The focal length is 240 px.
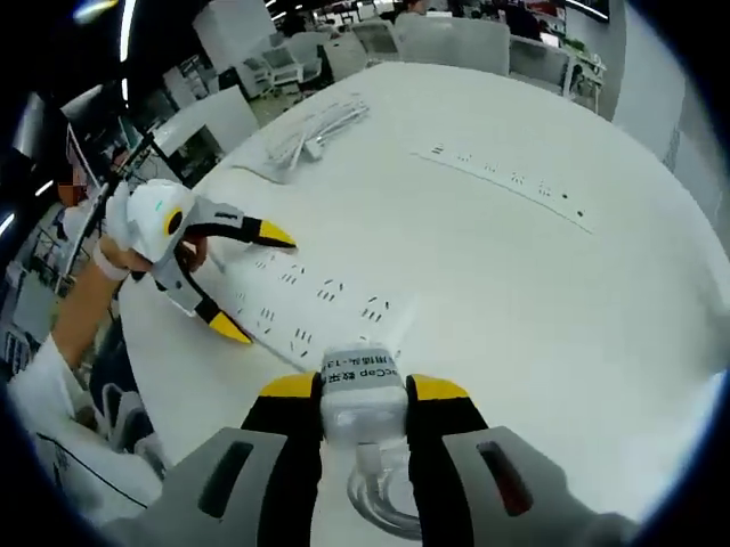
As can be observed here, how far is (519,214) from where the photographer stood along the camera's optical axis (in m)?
0.234

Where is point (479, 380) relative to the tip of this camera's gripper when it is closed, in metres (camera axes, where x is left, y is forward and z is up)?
(-0.084, 0.042, -0.034)

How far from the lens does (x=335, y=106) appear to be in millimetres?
360

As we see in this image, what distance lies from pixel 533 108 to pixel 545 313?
50.0cm

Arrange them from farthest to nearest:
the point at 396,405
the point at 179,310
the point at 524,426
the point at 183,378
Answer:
1. the point at 179,310
2. the point at 183,378
3. the point at 524,426
4. the point at 396,405

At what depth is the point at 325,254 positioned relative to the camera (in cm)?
26.1

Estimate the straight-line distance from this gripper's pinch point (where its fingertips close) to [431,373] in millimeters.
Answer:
76

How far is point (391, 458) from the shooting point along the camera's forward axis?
0.509ft

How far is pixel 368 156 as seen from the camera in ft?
1.098

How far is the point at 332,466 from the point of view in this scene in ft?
0.513

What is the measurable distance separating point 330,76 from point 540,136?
2954 millimetres

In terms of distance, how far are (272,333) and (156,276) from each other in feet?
0.429

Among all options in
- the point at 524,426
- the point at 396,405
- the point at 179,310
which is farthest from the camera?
the point at 179,310

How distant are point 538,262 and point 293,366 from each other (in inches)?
10.48

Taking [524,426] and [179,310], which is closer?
[524,426]

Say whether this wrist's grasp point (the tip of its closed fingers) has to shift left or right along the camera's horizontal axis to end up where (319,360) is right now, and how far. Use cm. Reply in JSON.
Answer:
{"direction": "left", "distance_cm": 5.2}

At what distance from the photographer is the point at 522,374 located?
16.1 cm

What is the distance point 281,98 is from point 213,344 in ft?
12.868

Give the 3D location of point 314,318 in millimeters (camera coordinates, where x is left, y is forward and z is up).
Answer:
(48, 226, -44)

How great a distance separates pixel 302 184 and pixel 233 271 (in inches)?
6.38

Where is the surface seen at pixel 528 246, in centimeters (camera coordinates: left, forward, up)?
(-17.5, 21.4, 2.8)

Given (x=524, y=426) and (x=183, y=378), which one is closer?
(x=524, y=426)

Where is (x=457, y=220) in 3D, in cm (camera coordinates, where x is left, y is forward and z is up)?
(-10.2, 24.7, 5.7)

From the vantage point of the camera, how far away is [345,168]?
0.332 m

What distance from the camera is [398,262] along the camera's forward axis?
0.780 ft

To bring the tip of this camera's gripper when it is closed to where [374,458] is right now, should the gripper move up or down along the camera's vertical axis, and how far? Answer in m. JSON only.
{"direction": "down", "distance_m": 0.018}

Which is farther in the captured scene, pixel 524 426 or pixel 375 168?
pixel 375 168
